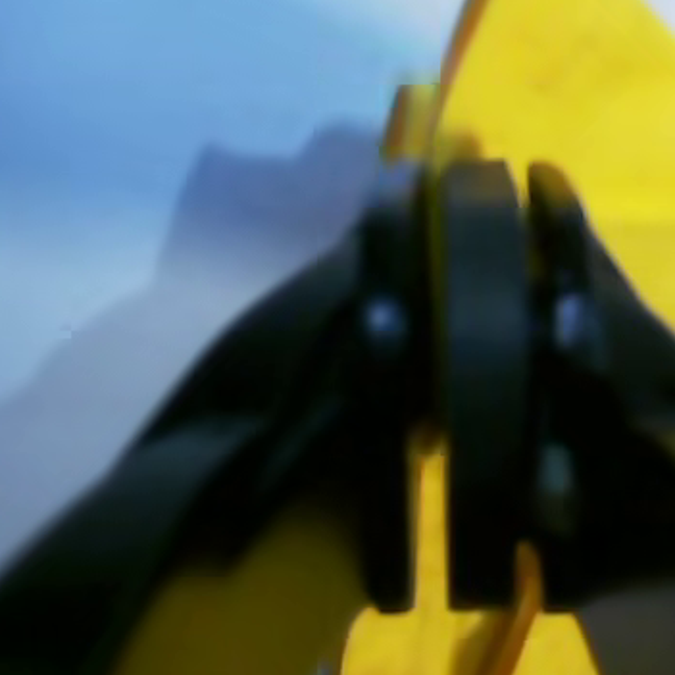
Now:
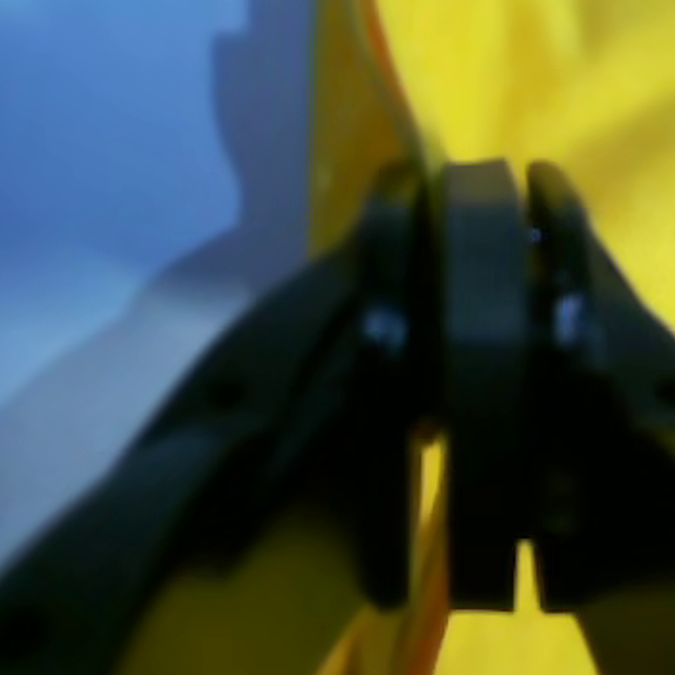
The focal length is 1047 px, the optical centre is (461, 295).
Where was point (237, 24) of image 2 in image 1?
hidden
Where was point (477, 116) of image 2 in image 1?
hidden
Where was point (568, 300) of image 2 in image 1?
on the gripper
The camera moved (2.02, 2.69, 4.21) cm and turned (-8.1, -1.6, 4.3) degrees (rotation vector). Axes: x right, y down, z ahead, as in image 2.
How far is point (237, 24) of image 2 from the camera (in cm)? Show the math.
Same point in image 1: hidden, so can't triangulate
Depth ~ 14.6 cm
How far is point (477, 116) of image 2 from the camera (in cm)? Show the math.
Same point in image 1: hidden, so can't triangulate
Depth ~ 14.8 cm
